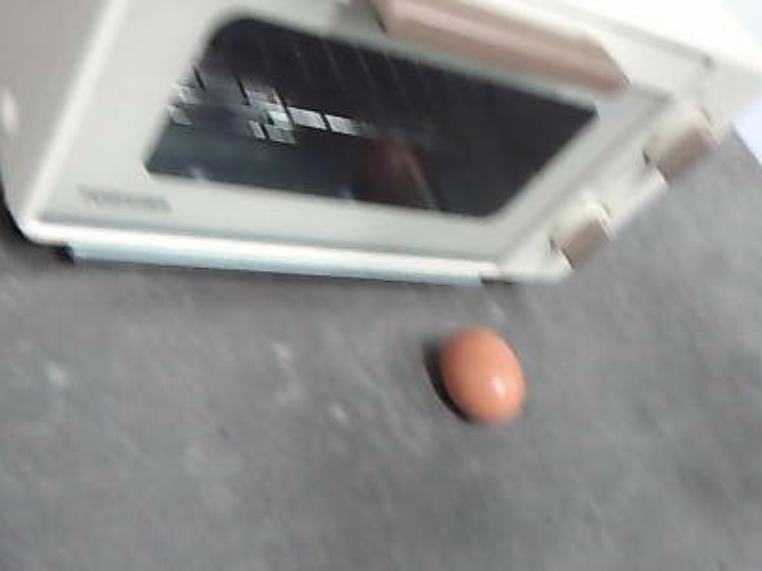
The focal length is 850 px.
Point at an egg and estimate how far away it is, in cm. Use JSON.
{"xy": [481, 368], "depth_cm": 49.2}
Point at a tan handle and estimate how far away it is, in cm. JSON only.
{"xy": [415, 14], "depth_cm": 29.9}
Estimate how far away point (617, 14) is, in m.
0.371
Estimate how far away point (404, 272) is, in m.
0.510
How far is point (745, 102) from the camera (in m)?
0.466
